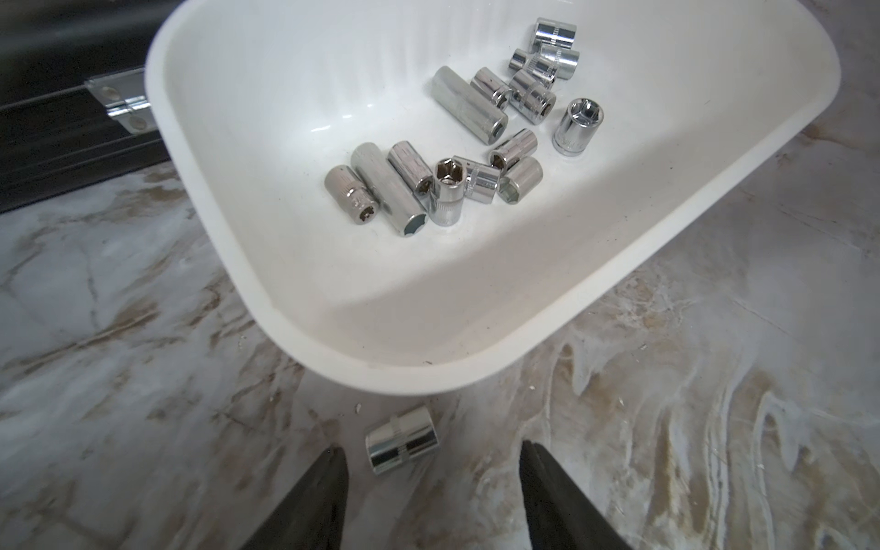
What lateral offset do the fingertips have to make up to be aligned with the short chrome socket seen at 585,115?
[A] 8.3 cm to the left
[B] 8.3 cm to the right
[B] 8.3 cm to the right
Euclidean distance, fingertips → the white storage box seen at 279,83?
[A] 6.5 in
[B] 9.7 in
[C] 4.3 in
[A] 6.5 in
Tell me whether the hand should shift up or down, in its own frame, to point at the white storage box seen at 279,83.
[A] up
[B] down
[A] up
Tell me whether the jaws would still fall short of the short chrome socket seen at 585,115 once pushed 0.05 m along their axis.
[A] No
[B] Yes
[B] Yes
